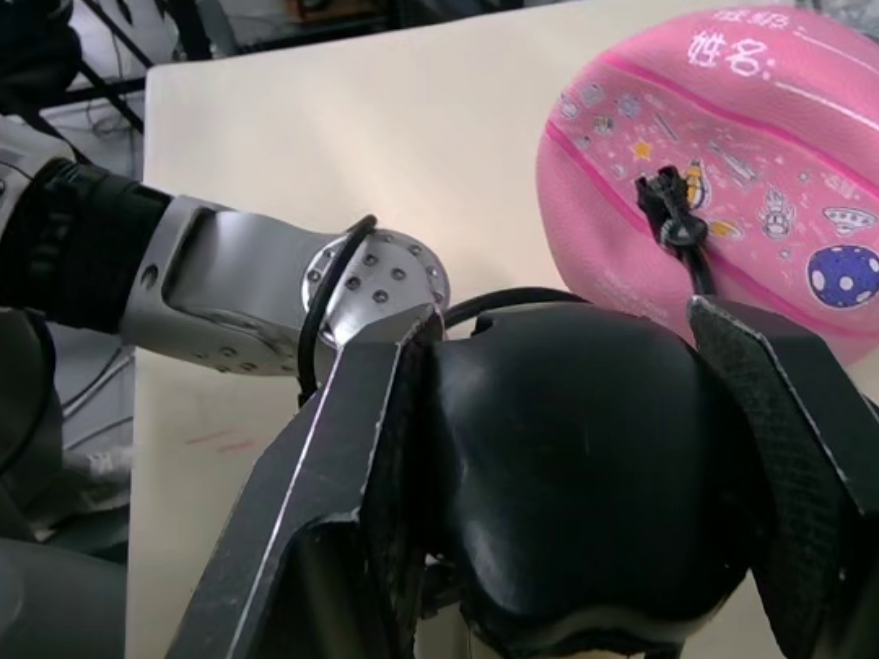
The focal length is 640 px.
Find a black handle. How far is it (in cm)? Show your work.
Pixel: (565, 449)
Opposite edges: (435, 494), (759, 461)
Size in the image = √((759 − 435)² + (494 − 461)²) = 326 px
Physical size ≈ 3.7 cm
Depth = focal length × physical size / size in the image = 640 × 3.7 / 326 = 7.3 cm
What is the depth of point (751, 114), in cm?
23.2
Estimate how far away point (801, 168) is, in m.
0.22
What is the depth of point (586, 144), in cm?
28.0
